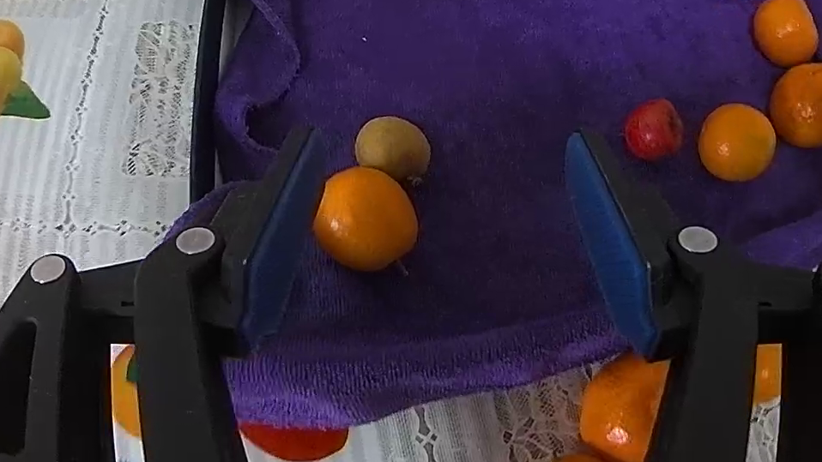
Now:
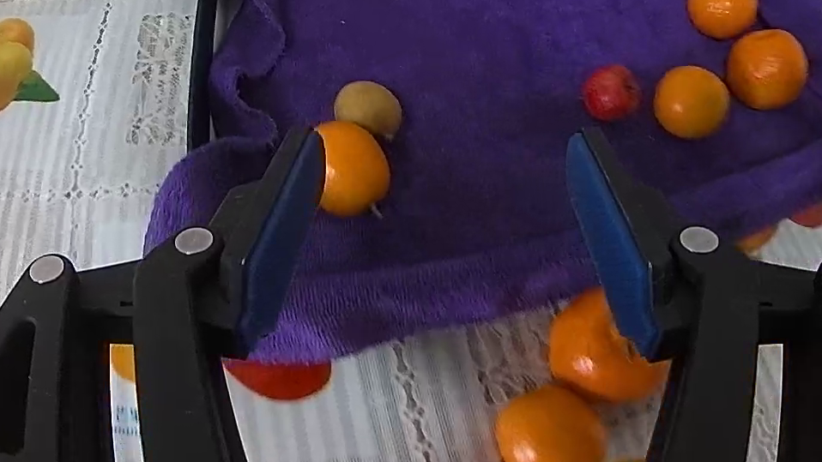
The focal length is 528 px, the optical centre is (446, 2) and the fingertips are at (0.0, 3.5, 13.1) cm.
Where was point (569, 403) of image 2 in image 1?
out of view
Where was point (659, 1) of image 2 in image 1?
[700, 22]
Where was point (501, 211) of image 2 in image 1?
[536, 268]
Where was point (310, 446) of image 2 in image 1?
out of view
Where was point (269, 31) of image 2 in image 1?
[282, 48]
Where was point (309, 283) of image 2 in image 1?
[330, 357]
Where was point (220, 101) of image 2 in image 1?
[227, 136]
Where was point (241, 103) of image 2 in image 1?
[250, 141]
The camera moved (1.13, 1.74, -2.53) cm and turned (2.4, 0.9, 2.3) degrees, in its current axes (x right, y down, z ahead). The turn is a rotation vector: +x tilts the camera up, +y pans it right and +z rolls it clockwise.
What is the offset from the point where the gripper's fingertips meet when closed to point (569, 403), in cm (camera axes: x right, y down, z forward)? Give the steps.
Match in image 1: out of view, so can't triangulate
Depth by eye ≈ 12.0 cm
Right of the camera ≈ 3.7 cm
Down from the camera ≈ 11.9 cm
From the fingertips = (right, down, depth) − fingertips = (3.7, 11.9, 12.0) − (0.0, 3.5, 13.1) = (3.7, 8.4, -1.1) cm
Between the fingers? no
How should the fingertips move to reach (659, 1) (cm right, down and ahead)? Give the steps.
Match in image 1: (700, 22)
Lens distortion: too large to triangulate
Depth by eye ≈ 29.3 cm
Right of the camera ≈ 12.5 cm
Down from the camera ≈ 0.0 cm
From the fingertips = (right, down, depth) − fingertips = (12.5, 0.0, 29.3) − (0.0, 3.5, 13.1) = (12.5, -3.5, 16.2) cm
Between the fingers? no
